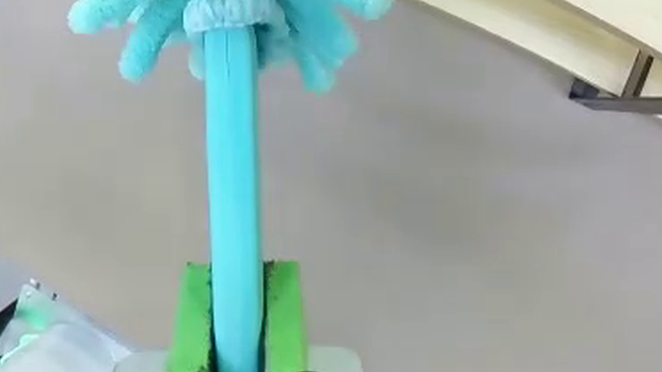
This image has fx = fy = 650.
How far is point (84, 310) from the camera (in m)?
0.67
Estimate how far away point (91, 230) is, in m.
0.66
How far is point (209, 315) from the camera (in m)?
0.13
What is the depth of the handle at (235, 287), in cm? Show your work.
True size ~ 1.1 cm
Opposite edges: (210, 289), (261, 287)
Size in pixels = sqrt((261 - 210)**2 + (289 - 287)**2) = 51 px
Distance = focal length * true size / size in pixels = 650 * 1.1 / 51 = 14.0 cm
